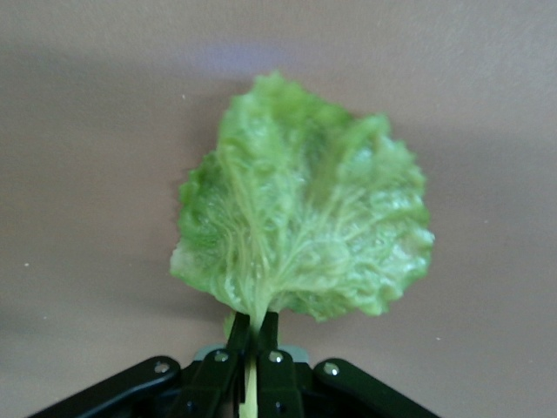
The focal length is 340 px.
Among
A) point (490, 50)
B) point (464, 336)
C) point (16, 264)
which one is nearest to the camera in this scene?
point (490, 50)

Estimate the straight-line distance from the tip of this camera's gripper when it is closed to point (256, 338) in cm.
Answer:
2.0

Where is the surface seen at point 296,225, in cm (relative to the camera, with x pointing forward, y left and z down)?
(14.2, -0.7, 0.7)

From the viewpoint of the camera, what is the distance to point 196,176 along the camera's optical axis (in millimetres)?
147

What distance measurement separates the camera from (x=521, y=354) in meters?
0.200

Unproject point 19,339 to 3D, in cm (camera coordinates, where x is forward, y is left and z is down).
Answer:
(18.5, 14.5, 7.1)

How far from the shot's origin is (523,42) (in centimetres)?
13.4

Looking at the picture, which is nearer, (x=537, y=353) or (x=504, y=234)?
(x=504, y=234)

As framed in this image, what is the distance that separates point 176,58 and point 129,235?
0.084 meters

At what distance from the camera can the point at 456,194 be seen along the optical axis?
0.159 meters

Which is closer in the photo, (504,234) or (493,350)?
(504,234)

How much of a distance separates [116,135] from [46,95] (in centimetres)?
3.0

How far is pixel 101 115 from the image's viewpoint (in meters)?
0.140

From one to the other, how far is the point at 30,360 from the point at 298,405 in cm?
18.4

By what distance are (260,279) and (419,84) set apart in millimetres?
106

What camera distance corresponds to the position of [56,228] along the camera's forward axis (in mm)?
160

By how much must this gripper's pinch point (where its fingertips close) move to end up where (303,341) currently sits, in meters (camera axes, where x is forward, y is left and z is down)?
(0.027, -0.024, 0.015)

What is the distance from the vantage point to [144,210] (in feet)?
0.515

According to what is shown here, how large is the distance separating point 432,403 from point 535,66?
19.9cm

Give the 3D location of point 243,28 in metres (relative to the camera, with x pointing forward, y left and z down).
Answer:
(0.129, 0.014, -0.070)

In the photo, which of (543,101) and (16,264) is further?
(16,264)

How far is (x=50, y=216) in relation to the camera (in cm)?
15.7

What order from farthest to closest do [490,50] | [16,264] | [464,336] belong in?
[464,336] → [16,264] → [490,50]

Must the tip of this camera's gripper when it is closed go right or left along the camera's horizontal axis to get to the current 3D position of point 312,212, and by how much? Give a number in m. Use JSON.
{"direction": "right", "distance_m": 0.024}

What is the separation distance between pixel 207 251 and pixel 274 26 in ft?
0.325

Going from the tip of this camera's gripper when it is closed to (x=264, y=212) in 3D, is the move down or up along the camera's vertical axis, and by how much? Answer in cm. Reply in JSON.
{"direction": "up", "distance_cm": 5.9}

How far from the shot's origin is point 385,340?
0.192 m
